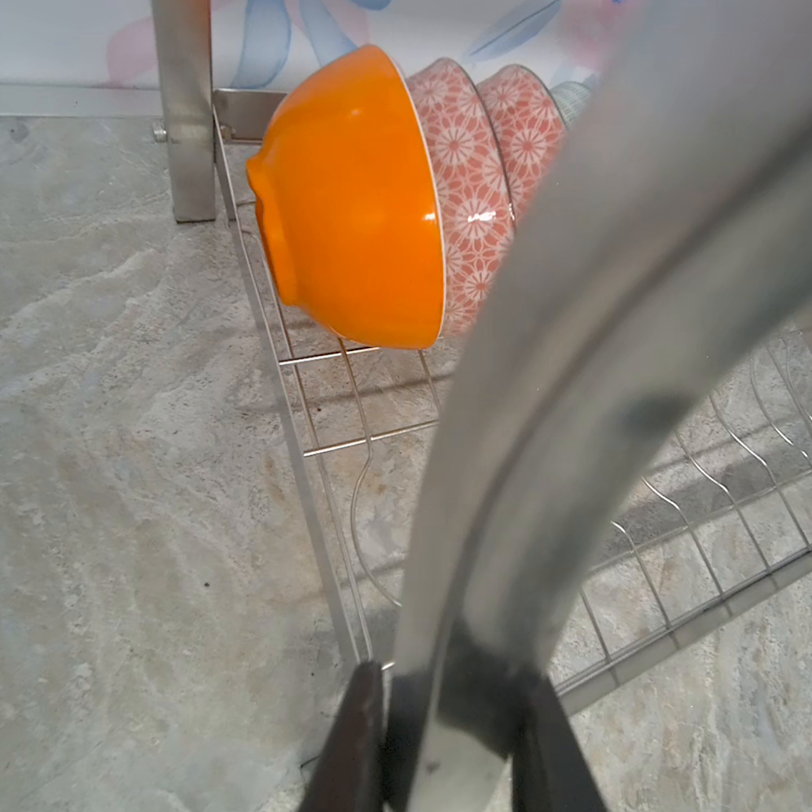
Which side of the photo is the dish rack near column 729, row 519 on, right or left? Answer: Right
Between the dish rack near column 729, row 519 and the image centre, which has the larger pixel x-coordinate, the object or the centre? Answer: The object
